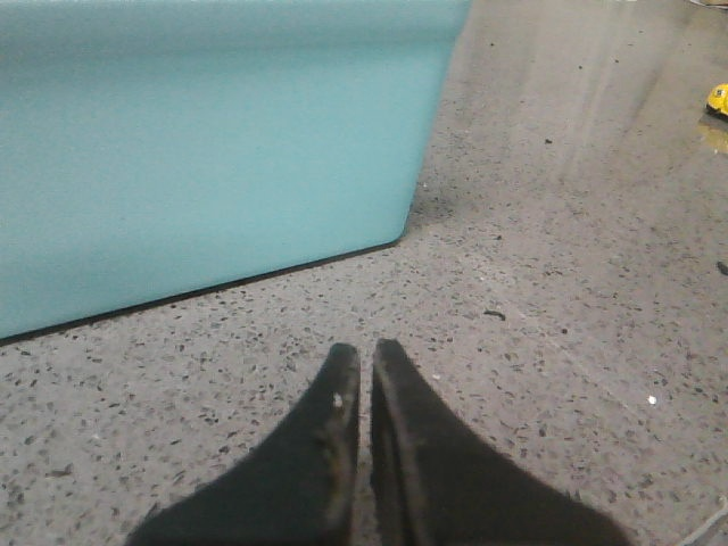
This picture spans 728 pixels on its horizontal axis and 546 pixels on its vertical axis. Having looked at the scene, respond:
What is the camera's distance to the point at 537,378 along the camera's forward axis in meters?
0.188

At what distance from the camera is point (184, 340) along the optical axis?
7.22 inches

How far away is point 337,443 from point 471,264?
17.3cm

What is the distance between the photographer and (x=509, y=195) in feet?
0.965

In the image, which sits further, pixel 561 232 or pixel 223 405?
pixel 561 232

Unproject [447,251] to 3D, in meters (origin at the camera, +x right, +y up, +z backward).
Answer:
(0.036, -0.001, -0.244)

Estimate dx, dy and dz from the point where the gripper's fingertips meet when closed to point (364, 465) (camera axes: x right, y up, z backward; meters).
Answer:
(0.000, -0.007, 0.010)

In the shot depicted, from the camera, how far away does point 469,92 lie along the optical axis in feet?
1.403

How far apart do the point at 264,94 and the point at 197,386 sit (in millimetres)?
89

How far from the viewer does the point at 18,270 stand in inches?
6.27

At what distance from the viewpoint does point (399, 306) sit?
210 mm

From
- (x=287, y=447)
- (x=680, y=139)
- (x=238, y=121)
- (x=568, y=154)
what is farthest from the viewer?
(x=680, y=139)

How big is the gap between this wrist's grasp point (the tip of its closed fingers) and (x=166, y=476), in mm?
63

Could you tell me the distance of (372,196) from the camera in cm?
21.4

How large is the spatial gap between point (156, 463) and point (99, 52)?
0.342ft

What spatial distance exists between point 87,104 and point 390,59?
0.296 ft

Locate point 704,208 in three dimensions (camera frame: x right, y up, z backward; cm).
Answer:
(18.5, 2.3, -30.8)

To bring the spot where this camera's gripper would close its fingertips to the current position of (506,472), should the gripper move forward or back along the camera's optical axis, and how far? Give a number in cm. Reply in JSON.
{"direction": "back", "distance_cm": 5.0}

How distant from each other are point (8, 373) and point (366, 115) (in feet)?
0.442

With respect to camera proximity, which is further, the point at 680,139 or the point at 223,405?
the point at 680,139

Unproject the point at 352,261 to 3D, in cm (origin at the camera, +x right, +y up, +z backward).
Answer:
(-0.5, -0.4, -23.0)

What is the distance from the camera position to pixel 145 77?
5.75 inches

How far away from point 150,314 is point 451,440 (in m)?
0.144

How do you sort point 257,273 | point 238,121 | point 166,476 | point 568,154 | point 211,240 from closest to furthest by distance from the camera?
point 166,476 → point 238,121 → point 211,240 → point 257,273 → point 568,154

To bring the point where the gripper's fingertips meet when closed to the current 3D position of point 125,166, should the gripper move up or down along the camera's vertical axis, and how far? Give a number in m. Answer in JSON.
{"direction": "up", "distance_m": 0.056}

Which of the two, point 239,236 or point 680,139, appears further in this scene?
point 680,139

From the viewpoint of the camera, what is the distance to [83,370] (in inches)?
6.64
